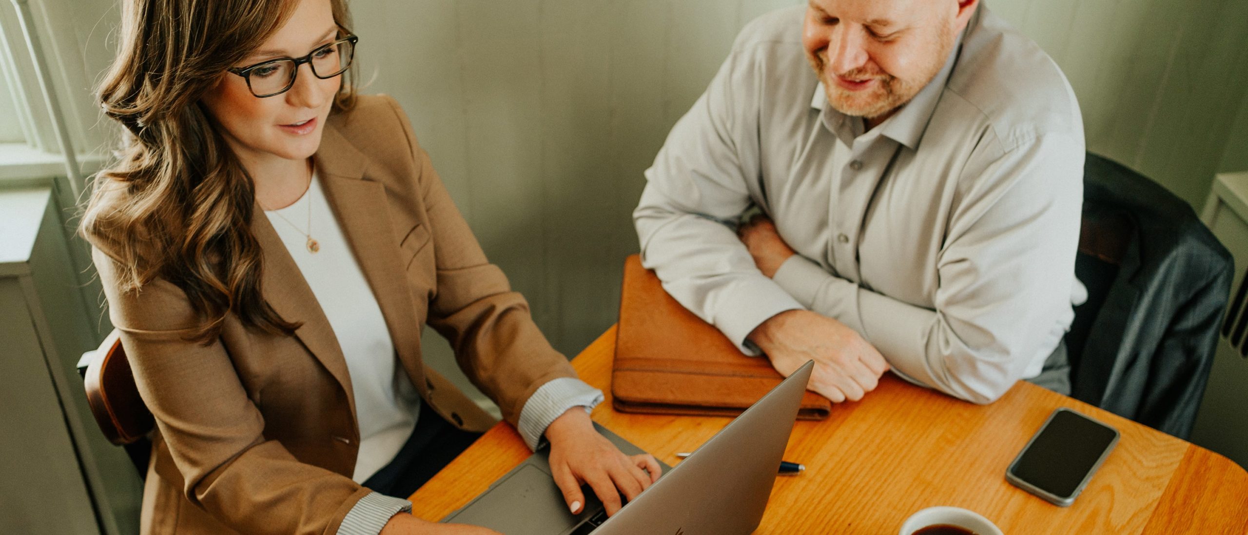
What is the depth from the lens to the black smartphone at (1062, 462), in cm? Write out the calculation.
Opposite edges: (1089, 418), (1033, 494)
True size across the view ≈ 12.3 cm
Size in the image = √((1089 - 1033)² + (494 - 418)²) = 94 px
Focal length ≈ 790 px
Depth = focal length · true size / size in the image = 790 · 12.3 / 94 = 103.4 cm
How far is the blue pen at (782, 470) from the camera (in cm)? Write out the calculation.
Opposite edges: (677, 457), (804, 469)
True size across the view ≈ 16.3 cm
Size in the image = √((804 - 677)² + (469 - 457)²) = 128 px
Depth = focal length · true size / size in the image = 790 · 16.3 / 128 = 100.6 cm
